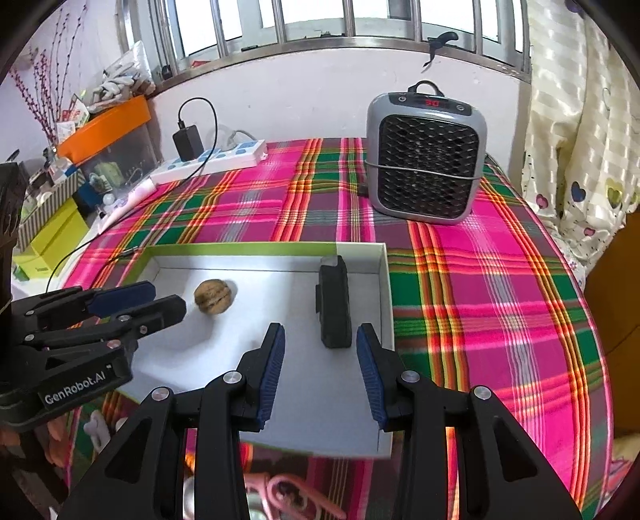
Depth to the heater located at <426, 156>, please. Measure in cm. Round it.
About 19 centimeters.
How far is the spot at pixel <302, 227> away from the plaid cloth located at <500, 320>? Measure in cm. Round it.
Roughly 21 centimeters in a straight line.
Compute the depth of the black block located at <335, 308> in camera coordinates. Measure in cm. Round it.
Close to 16 centimeters.
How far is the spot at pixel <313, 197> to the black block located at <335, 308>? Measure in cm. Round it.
Estimated: 18 centimeters.
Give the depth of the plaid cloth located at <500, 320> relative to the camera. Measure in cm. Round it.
I'd estimate 16 centimeters.
